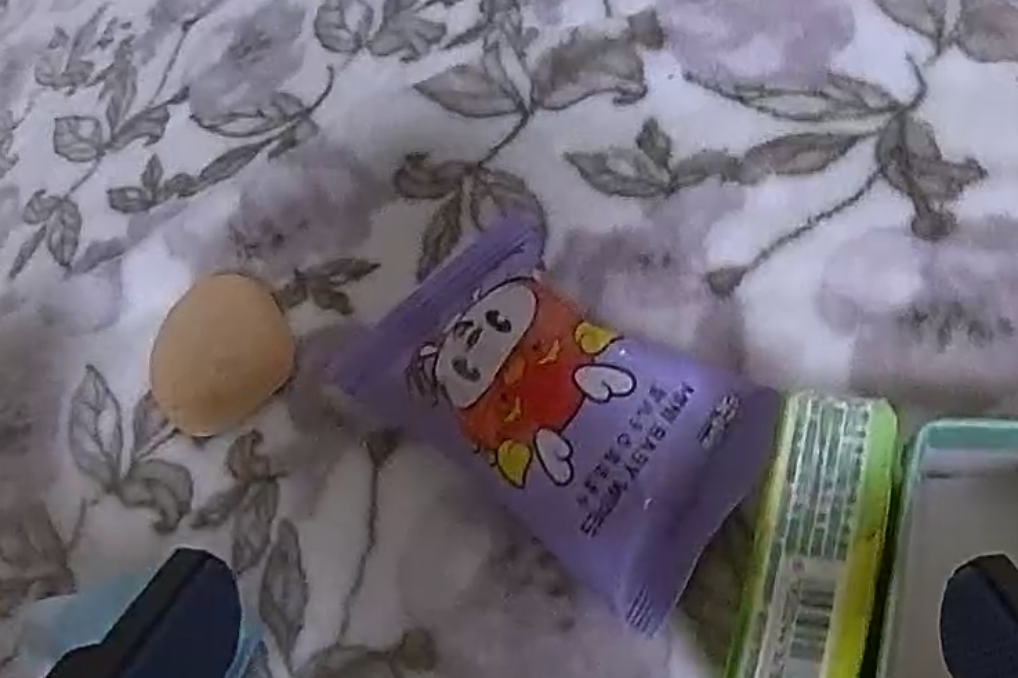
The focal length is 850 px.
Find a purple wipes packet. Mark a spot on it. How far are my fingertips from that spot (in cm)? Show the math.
Where the fingertips would meet: at (589, 541), depth ≈ 12.9 cm
Purple wipes packet: at (568, 406), depth ≈ 18.9 cm
Forward = object depth − fingertip depth = 18.9 − 12.9 = 6.0 cm
Right of the fingertips ≈ -0.4 cm
Down from the fingertips ≈ -1.4 cm
Straight-line distance = √(forward² + right² + down²) = √(6.0² + (-0.4)² + (-1.4)²) = 6.2 cm
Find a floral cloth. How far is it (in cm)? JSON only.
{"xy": [982, 109], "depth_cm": 22.5}
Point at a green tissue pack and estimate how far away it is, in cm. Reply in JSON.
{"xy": [817, 565], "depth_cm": 13.8}
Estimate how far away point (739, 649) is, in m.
0.135
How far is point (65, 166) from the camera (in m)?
0.338
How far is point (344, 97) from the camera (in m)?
0.299
